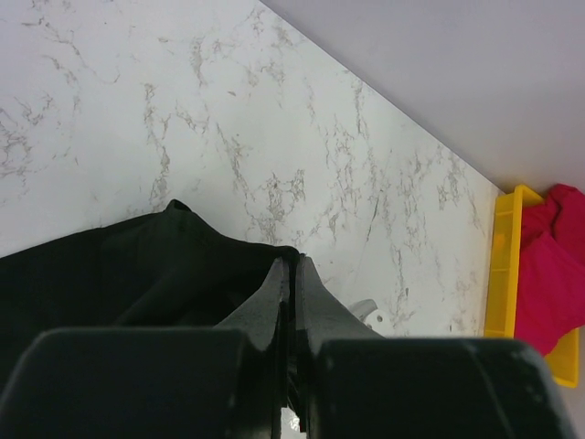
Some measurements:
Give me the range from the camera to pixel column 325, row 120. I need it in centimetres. Its depth is about 58.9 cm.
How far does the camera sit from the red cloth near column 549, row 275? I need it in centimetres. Approximately 70.3 cm.
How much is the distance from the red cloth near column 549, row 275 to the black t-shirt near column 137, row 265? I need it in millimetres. I'd say 747 mm.
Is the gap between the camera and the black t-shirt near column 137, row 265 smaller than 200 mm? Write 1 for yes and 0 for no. 0
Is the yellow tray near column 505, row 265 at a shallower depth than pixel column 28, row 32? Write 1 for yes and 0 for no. 0
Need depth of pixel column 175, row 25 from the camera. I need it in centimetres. 48.5 cm from the camera.
